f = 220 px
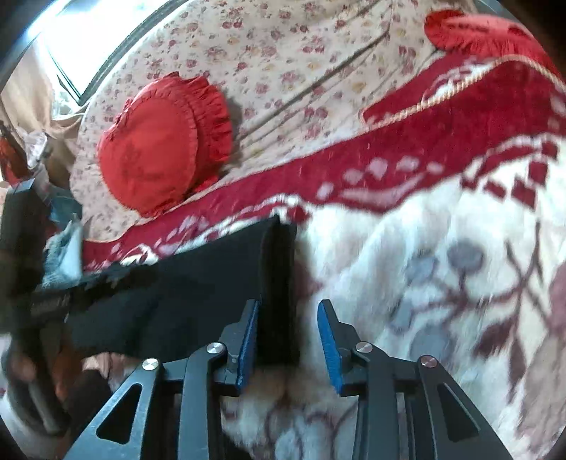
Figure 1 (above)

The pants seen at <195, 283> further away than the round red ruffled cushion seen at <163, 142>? No.
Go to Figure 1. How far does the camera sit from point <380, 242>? 145 mm.
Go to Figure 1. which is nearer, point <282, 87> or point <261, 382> Point <261, 382>.
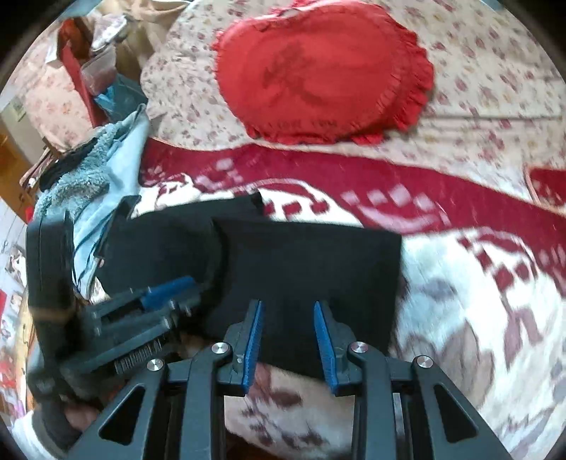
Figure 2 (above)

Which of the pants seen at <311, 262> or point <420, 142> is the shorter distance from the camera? The pants seen at <311, 262>.
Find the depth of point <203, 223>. 233 mm.
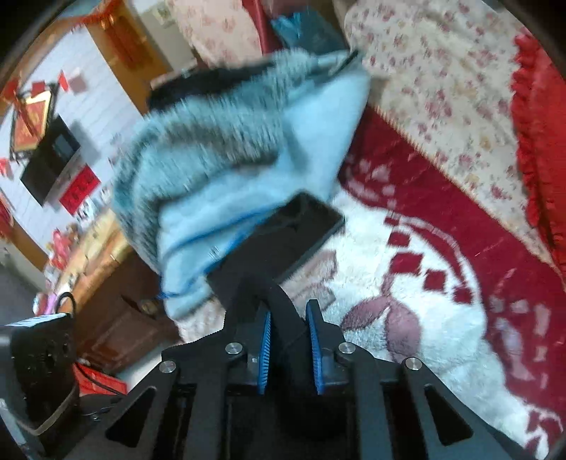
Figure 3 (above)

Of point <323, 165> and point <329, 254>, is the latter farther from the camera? No.
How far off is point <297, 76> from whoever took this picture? 245 mm.
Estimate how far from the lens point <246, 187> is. 256 mm.
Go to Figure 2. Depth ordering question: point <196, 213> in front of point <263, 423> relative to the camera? No.
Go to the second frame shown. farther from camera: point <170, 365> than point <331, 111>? No.
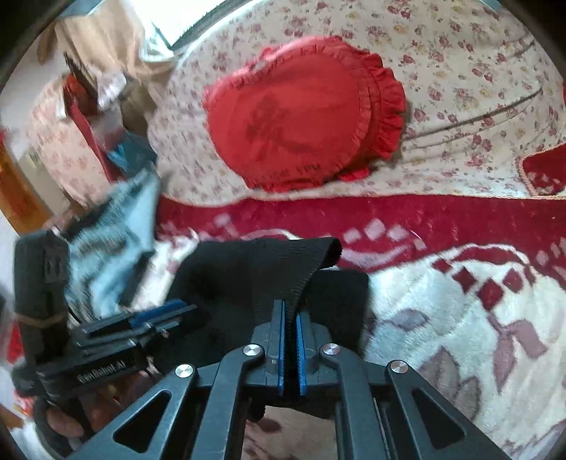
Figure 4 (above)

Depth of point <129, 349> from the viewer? 90 mm.
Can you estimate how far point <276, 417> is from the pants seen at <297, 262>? 143 mm.
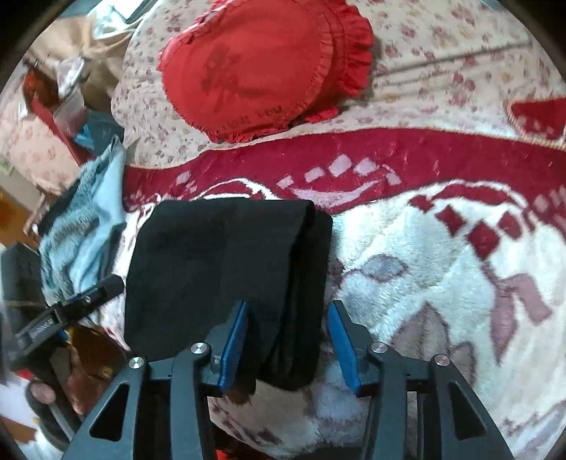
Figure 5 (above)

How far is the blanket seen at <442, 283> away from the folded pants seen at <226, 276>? 145 mm.
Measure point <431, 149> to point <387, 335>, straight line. 176 mm.
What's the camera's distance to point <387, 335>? 115 mm.
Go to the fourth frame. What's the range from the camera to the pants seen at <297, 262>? 142 mm.
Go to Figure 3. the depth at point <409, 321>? 138 mm.
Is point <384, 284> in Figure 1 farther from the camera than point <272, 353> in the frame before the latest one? Yes.
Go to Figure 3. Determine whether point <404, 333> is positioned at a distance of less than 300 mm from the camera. Yes.
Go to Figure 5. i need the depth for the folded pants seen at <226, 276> 146 mm.
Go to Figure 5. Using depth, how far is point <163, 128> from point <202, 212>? 577 mm.
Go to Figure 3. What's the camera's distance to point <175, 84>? 217 mm.
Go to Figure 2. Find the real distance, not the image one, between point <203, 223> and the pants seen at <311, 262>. 134 mm.
